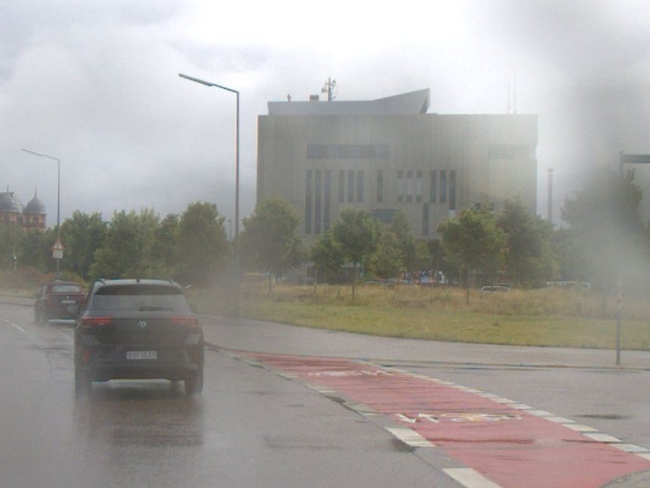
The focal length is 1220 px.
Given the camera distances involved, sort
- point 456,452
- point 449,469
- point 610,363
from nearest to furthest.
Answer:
point 449,469 < point 456,452 < point 610,363

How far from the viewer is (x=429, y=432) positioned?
1259cm

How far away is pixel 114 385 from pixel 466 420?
479cm

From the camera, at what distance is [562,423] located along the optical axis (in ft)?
44.4

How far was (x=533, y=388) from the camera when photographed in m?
17.6

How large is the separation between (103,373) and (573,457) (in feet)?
22.7

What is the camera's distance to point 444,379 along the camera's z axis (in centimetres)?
1944

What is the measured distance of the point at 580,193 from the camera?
50.2 meters

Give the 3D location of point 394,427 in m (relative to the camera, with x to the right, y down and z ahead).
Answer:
(0.72, 1.83, 12.90)

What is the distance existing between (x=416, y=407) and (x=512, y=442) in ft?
11.3

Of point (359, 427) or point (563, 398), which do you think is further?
point (563, 398)

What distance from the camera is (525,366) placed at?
2321 centimetres

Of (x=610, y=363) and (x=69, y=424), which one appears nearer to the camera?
(x=69, y=424)

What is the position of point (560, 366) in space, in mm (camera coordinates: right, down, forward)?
(4305, 2159, 23000)

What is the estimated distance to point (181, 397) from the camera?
1588cm

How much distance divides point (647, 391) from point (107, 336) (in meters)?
7.54

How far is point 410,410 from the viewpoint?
14739mm

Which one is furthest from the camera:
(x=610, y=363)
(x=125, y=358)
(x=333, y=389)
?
(x=610, y=363)

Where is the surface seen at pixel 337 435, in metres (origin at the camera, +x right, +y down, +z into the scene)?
(0.12, 1.86, 12.47)

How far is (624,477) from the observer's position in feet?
31.9

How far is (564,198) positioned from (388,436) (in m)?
39.1

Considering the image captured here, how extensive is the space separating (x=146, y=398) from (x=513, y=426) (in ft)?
16.7

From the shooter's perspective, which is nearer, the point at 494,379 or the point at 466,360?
the point at 494,379
